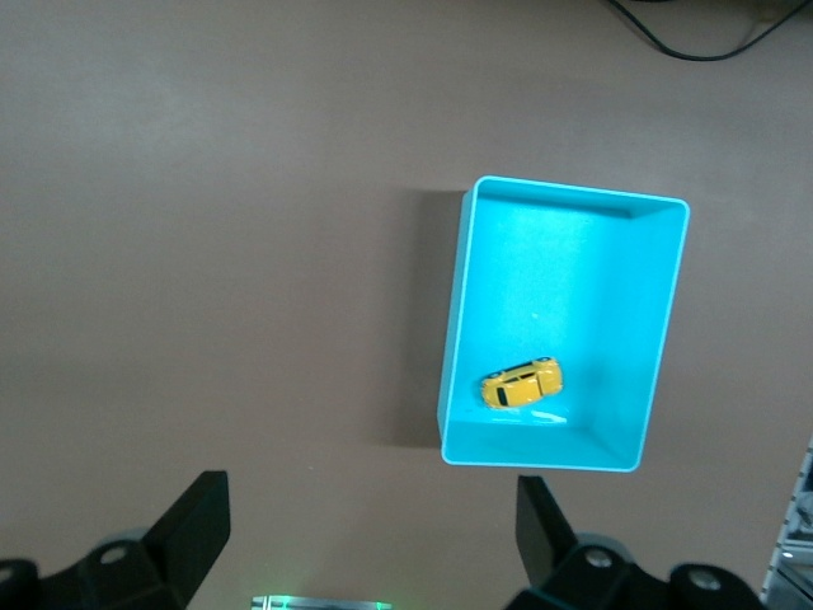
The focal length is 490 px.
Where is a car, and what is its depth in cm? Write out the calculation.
Position in the image: (520, 383)
Edge pixels: (483, 398), (562, 372)
Size in pixels = sqrt((562 - 483)^2 + (398 - 372)^2) = 83 px
Physical size ≈ 10.8 cm
Distance = focal length * physical size / size in pixels = 490 * 10.8 / 83 = 63.8 cm
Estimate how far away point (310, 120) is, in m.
0.572
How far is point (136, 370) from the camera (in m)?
0.606
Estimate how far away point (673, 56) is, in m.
0.600
